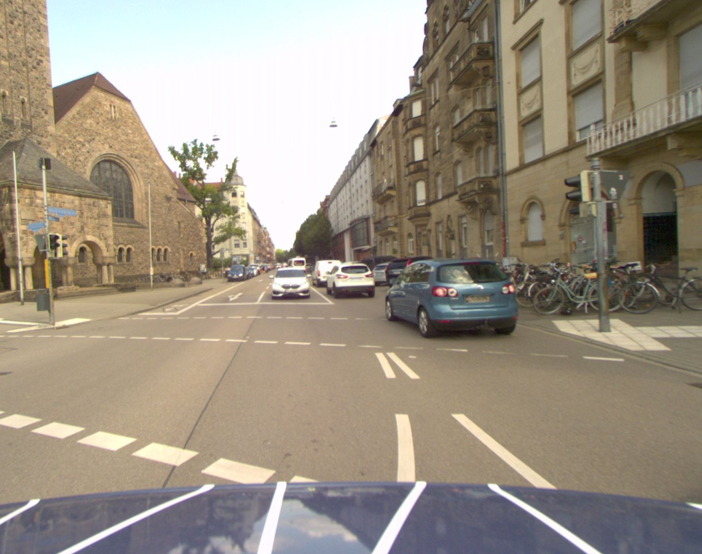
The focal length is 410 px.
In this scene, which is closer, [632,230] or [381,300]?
[632,230]

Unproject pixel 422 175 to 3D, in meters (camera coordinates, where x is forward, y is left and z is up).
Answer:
(34.48, -5.36, 8.11)

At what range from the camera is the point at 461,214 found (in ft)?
94.6

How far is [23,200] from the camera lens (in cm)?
2042

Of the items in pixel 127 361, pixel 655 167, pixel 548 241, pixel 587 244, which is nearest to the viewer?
pixel 127 361

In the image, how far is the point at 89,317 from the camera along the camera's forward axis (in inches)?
585

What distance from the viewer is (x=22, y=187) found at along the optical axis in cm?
2033

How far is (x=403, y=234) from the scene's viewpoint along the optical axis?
137ft

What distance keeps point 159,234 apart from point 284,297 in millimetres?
28394

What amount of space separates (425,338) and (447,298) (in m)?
1.95

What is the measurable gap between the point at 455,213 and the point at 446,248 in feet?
9.60

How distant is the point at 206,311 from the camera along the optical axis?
52.1 ft

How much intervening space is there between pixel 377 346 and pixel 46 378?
6.03 metres

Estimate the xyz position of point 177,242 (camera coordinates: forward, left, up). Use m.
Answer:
(43.44, 19.60, 3.89)

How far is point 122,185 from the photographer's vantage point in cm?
3677

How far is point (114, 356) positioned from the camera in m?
7.87

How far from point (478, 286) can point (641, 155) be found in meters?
11.0

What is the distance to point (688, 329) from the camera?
360 inches

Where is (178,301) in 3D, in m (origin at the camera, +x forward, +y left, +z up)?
(20.67, 9.28, -1.33)

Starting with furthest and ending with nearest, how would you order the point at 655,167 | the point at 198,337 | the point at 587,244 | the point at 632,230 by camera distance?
the point at 587,244
the point at 632,230
the point at 655,167
the point at 198,337

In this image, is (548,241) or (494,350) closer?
(494,350)

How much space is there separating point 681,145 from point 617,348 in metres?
8.22

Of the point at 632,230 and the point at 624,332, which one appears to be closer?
the point at 624,332
